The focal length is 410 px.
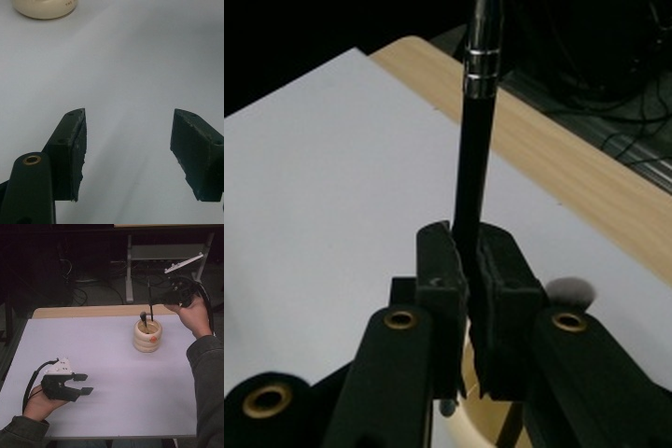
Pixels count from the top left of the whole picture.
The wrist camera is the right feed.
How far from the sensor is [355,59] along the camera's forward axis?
1.926 ft

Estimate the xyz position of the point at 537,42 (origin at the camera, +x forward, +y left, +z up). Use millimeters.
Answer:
(1412, -302, 625)

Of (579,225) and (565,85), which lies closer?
(579,225)

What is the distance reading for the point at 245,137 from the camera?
51.7 cm

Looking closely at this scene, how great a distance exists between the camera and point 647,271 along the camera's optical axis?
14.01 inches

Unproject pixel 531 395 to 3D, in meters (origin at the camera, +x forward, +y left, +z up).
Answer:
(0.076, -0.015, -0.031)

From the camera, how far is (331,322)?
0.36 m

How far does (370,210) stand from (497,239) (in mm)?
339

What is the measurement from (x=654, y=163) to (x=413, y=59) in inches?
40.41

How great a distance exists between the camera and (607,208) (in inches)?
16.66

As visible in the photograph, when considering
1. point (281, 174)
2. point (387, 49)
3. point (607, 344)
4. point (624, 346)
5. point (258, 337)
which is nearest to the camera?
point (607, 344)

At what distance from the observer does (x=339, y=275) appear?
1.255 feet

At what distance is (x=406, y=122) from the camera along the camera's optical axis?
0.50 m

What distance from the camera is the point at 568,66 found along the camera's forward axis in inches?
58.26

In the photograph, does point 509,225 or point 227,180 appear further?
point 227,180

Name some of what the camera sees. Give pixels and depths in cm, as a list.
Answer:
- pen (475, 169): 8.8 cm

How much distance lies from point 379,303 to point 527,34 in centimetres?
129.4

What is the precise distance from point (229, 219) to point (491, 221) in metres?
0.29
